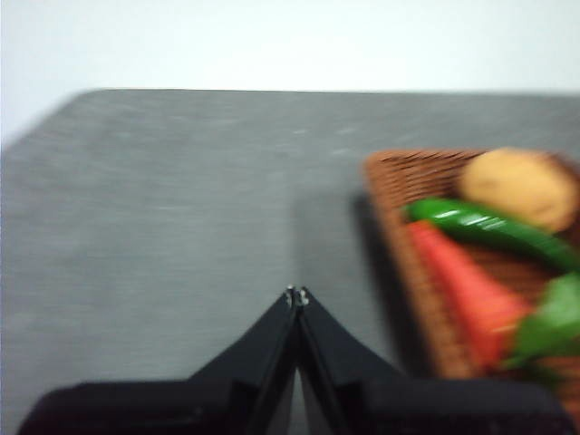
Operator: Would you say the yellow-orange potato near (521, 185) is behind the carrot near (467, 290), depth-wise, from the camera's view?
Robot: Yes.
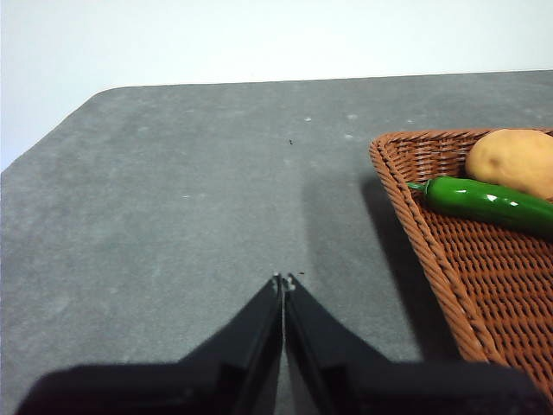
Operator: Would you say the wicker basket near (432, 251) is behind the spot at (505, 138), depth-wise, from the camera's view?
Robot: No.
